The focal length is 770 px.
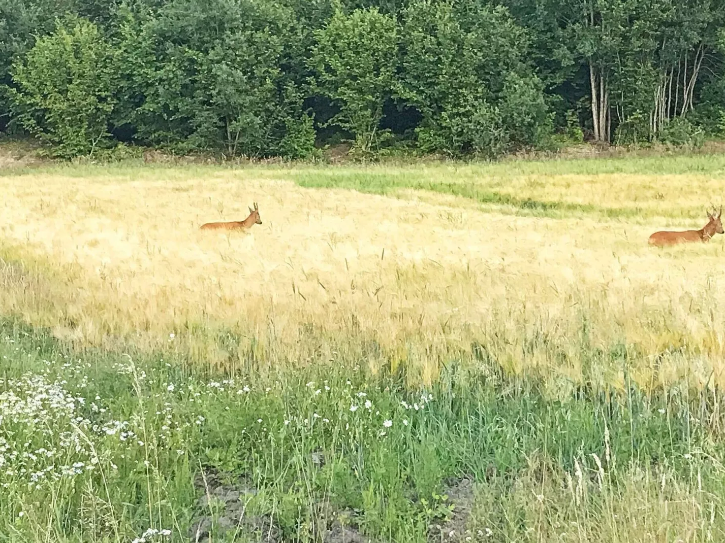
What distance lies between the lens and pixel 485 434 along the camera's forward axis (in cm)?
455

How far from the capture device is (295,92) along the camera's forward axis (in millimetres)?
51779

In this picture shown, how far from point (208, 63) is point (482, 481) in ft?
162

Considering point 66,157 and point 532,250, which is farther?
point 66,157

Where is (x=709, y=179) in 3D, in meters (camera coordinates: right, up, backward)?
(10.88, 2.88, -24.16)

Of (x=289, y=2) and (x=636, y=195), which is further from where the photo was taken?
(x=289, y=2)

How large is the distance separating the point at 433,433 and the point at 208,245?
9.43 metres

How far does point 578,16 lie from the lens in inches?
1910

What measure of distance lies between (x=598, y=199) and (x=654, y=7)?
28.6 metres

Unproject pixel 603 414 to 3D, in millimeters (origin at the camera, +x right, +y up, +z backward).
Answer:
(1430, -852, -4575)

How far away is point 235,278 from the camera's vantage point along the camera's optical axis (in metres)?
9.44

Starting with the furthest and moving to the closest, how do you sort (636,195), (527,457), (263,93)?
(263,93) > (636,195) > (527,457)

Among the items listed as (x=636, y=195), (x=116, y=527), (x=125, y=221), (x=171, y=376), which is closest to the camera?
(x=116, y=527)

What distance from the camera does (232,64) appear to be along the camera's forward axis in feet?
163

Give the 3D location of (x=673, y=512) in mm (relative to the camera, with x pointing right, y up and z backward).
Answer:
(1405, -1090, -3475)

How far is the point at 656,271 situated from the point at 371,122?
4175 centimetres

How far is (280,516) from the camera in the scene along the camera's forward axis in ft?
12.2

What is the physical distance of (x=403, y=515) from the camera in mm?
3690

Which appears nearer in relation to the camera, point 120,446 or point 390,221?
point 120,446

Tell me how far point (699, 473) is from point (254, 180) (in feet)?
88.5

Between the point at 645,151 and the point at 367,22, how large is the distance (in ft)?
63.3

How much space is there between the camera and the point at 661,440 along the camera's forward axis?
4387mm

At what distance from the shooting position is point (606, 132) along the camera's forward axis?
5035cm
